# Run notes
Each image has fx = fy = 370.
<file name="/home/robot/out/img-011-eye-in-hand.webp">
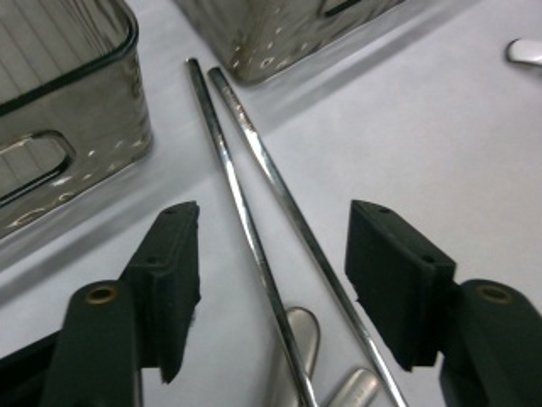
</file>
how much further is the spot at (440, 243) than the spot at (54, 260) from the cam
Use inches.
1.5 inches
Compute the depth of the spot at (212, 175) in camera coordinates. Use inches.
6.7 inches
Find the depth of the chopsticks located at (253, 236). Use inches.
6.6 inches
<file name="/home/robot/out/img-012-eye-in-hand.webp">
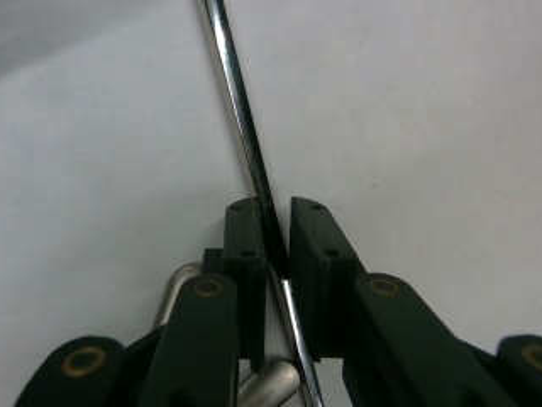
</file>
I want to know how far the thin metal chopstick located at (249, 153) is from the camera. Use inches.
4.3 inches
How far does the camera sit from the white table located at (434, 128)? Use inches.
4.9 inches
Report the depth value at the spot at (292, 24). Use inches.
4.4 inches
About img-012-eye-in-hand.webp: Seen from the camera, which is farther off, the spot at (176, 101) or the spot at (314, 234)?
The spot at (176, 101)
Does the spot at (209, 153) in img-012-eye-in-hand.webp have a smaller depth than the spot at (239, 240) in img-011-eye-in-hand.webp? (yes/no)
Yes
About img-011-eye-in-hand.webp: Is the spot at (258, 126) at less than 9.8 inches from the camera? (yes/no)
Yes
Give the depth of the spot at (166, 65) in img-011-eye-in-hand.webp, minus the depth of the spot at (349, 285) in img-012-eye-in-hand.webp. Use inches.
4.2 inches
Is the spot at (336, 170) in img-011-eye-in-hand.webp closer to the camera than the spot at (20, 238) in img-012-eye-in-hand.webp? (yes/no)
No
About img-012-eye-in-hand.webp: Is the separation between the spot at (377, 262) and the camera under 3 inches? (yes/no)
No
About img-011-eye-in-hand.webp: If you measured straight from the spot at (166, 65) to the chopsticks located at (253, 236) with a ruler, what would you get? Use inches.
3.8 inches
